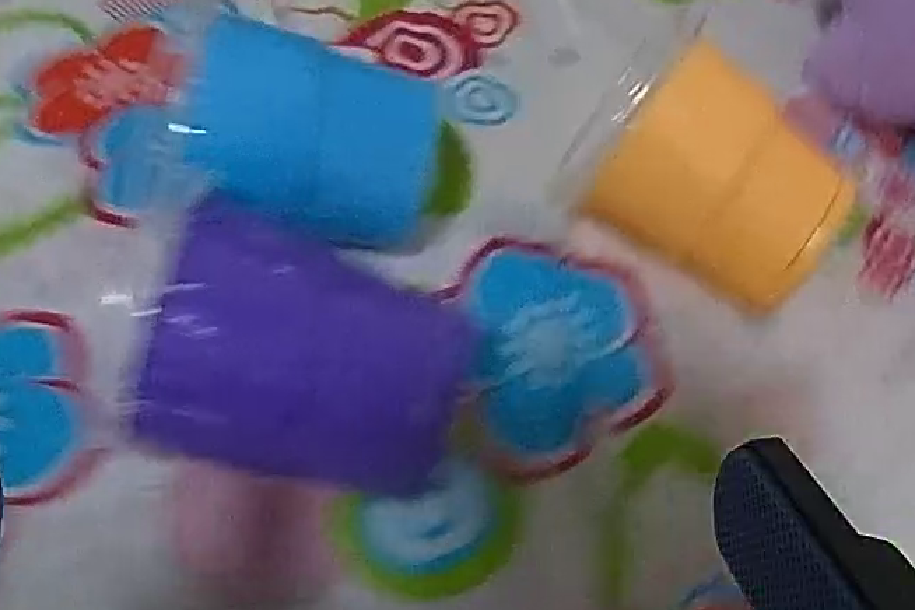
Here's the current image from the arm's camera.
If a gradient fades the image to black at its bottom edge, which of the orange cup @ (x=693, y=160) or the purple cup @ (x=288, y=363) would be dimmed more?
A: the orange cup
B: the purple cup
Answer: B
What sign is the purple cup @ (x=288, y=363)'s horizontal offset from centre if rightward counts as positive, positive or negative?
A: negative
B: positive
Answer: A
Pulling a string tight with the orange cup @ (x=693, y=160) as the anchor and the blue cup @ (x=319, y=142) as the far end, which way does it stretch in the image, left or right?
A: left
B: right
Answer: A
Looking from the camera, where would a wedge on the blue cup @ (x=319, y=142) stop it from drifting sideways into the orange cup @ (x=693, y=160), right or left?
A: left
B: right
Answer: B
